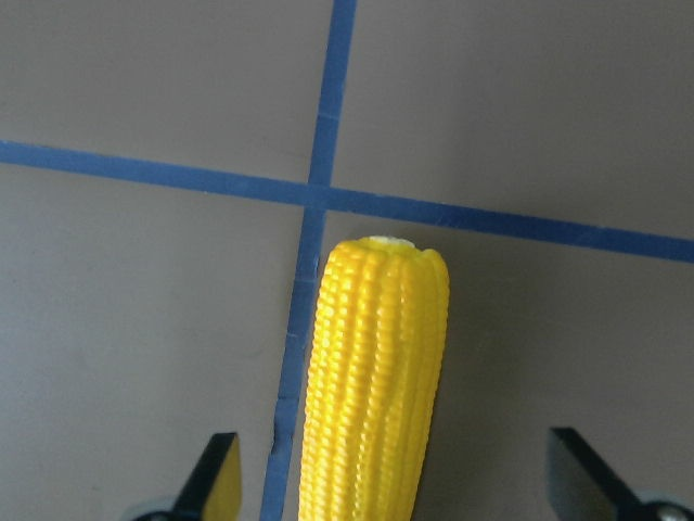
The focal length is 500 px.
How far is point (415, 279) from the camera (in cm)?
18.4
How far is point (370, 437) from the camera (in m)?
0.186
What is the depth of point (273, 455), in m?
0.232
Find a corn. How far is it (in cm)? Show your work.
Pixel: (382, 309)
Opposite edges: (308, 374), (435, 390)
Span in the image = √((435 - 308)² + (390 - 374)²) = 128 px
Actual span ≈ 5.0 cm
Depth = focal length · actual span / span in the image = 500 · 5.0 / 128 = 19.5 cm
